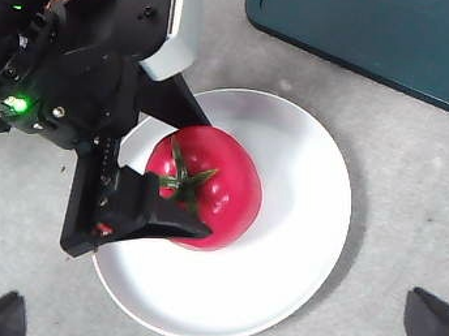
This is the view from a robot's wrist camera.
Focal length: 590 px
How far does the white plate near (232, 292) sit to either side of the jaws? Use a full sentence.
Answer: For the fingers to line up with the white plate near (232, 292), the hand should shift 0.011 m right.
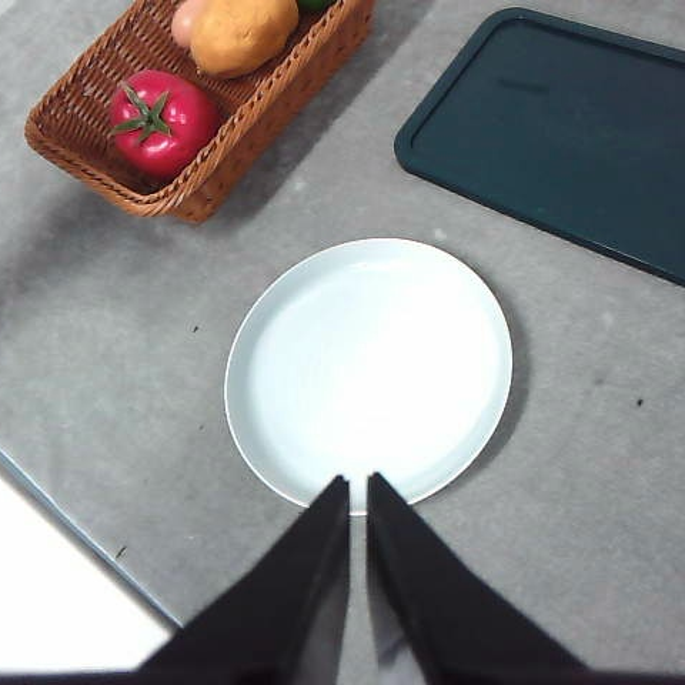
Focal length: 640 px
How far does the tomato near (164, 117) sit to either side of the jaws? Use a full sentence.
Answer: For the fingers to line up with the tomato near (164, 117), the hand should shift 0.145 m left.
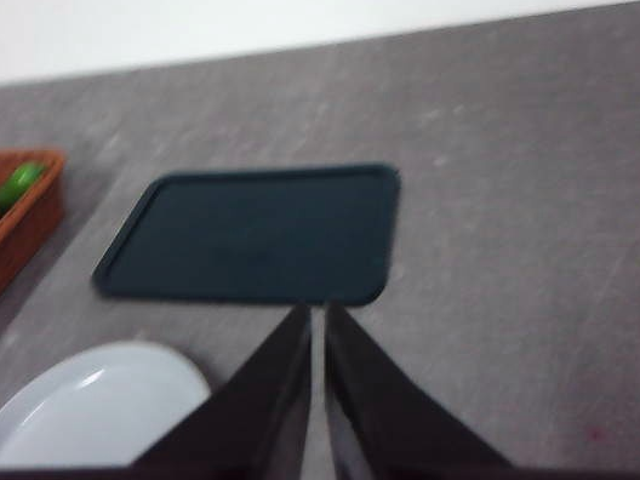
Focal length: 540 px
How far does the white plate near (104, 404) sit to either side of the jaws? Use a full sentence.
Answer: For the fingers to line up with the white plate near (104, 404), the hand should shift 0.152 m left.
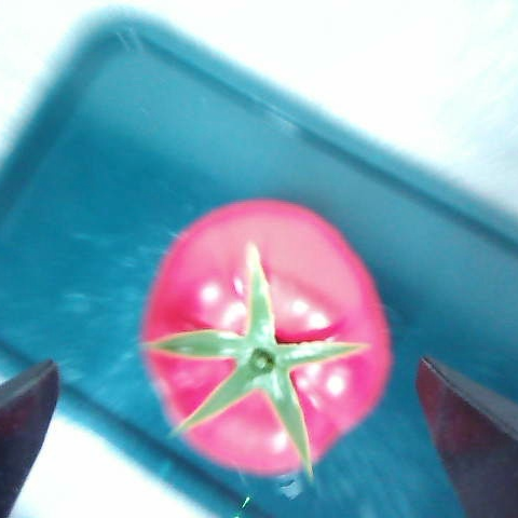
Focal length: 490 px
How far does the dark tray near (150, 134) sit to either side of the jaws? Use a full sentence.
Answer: For the fingers to line up with the dark tray near (150, 134), the hand should shift 0.037 m left.
